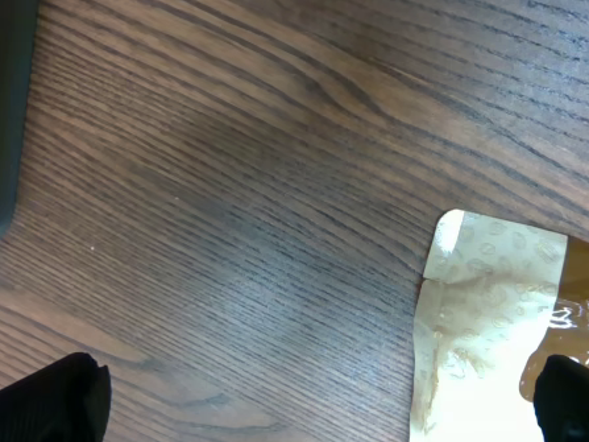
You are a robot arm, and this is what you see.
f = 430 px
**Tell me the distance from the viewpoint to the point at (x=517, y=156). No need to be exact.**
0.15 m.

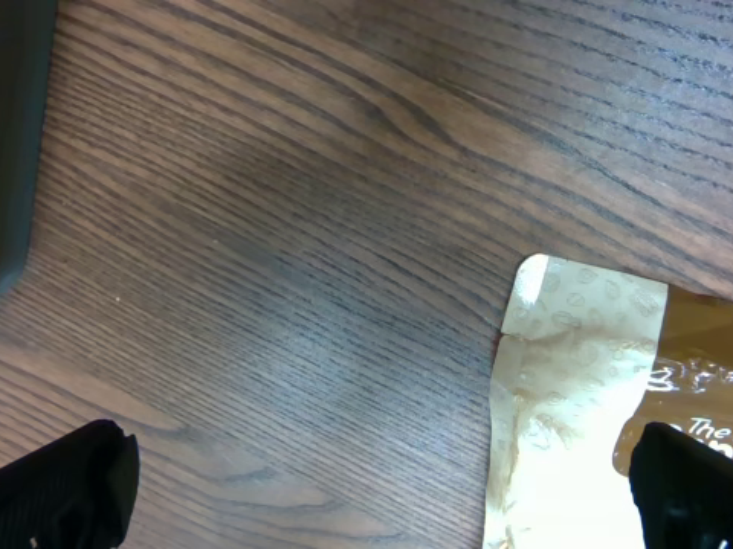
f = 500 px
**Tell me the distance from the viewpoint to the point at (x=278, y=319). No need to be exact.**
0.18 m.

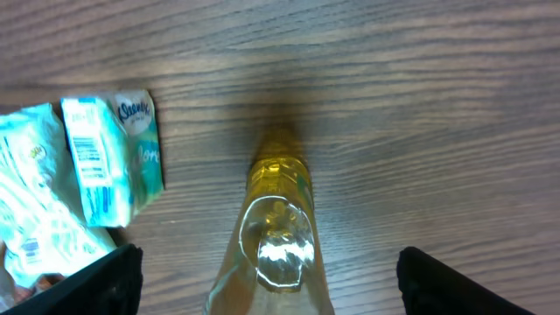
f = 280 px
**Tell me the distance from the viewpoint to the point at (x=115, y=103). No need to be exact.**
0.15 m.

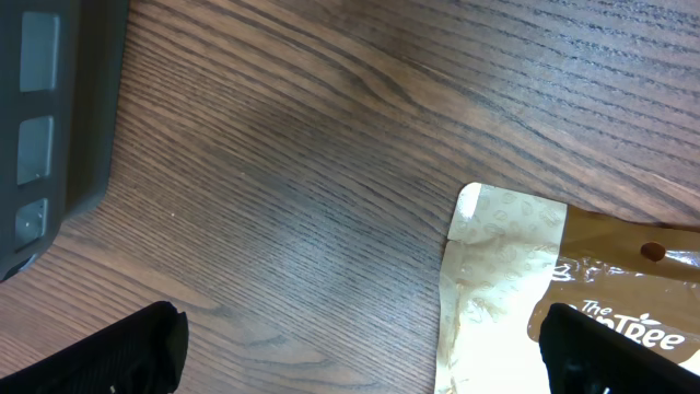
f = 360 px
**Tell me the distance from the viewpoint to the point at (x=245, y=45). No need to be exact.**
0.16 m.

